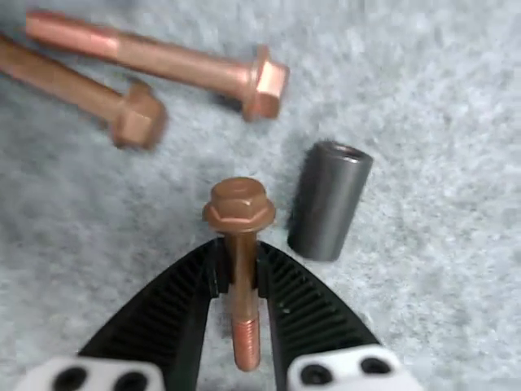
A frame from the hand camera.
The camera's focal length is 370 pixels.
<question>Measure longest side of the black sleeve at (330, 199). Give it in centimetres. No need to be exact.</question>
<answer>4 cm</answer>
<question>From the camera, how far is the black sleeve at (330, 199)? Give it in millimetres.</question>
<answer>110 mm</answer>
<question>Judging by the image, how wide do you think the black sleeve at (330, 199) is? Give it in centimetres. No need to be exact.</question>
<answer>2 cm</answer>
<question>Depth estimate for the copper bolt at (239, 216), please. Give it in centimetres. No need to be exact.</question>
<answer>11 cm</answer>
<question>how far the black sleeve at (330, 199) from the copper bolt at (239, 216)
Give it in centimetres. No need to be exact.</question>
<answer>3 cm</answer>
